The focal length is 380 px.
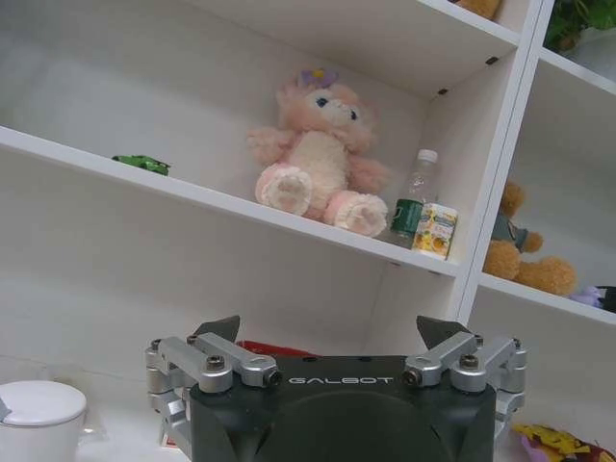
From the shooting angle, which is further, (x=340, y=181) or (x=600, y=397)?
(x=600, y=397)

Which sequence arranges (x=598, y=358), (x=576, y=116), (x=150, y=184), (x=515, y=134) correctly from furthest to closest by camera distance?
(x=598, y=358) > (x=576, y=116) > (x=515, y=134) > (x=150, y=184)

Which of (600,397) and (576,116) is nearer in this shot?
(576,116)

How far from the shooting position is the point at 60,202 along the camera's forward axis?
0.64 m

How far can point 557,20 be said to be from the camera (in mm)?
657

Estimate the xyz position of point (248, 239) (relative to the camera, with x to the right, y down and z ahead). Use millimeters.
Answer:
(-111, 5, 705)

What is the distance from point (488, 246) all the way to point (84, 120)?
0.69m

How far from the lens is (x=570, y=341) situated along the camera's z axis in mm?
869

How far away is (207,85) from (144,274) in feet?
1.17

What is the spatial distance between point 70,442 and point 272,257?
0.42 metres

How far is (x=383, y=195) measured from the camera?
754 millimetres

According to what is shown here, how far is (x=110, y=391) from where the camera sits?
0.61 metres

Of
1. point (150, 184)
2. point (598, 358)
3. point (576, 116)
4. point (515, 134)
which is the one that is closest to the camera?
point (150, 184)

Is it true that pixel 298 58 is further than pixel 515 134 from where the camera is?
Yes

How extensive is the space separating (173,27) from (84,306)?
0.51m

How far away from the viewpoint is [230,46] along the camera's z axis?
0.69m

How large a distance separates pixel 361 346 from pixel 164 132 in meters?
0.55

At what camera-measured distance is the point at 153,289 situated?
0.67m

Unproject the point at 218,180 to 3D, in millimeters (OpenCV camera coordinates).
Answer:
(-166, -102, 692)

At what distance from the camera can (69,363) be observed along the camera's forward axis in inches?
25.51

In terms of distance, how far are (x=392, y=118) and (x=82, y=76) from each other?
0.56 metres

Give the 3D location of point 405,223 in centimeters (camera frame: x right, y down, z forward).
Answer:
(15.7, -2.1, 61.5)

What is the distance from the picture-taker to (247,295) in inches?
27.92
